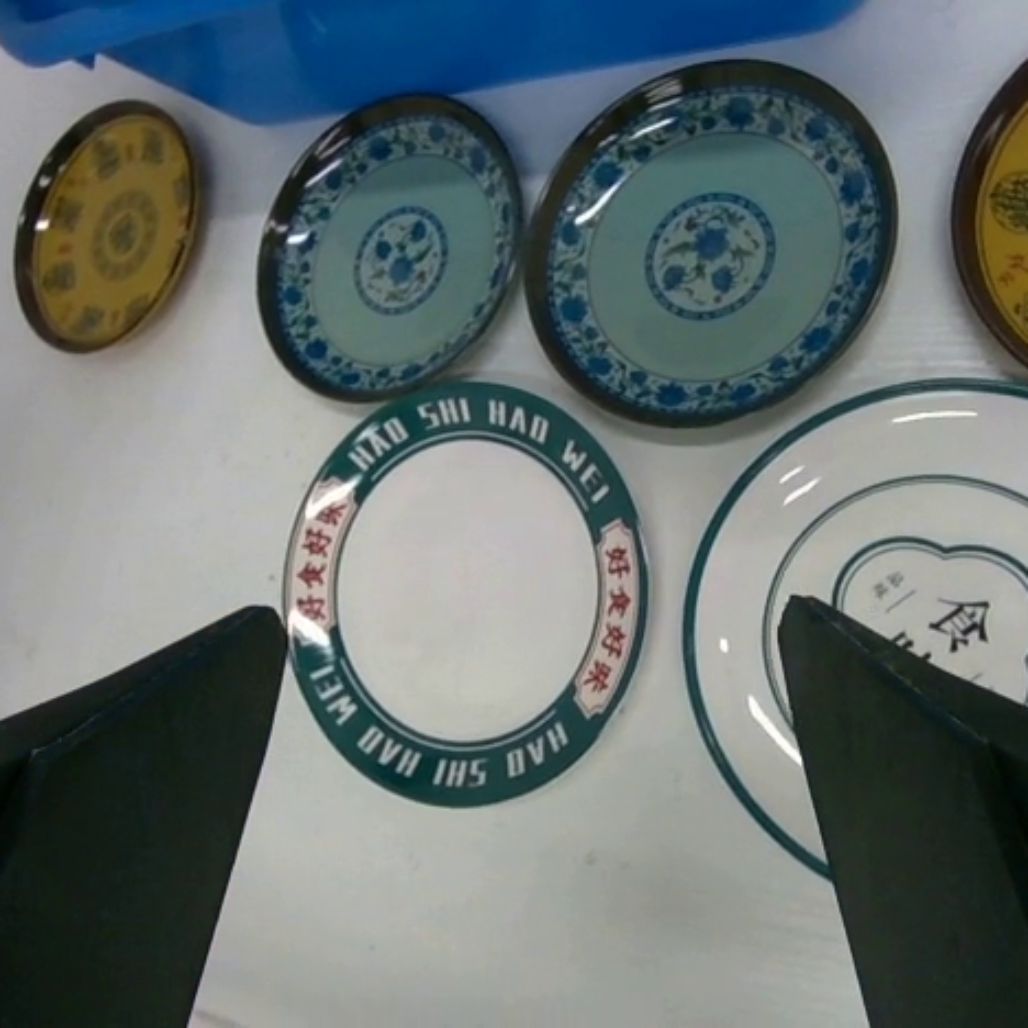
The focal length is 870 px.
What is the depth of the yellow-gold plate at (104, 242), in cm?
50.1
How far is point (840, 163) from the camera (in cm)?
33.0
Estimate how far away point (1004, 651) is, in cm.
29.4
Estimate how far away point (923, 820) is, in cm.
9.1
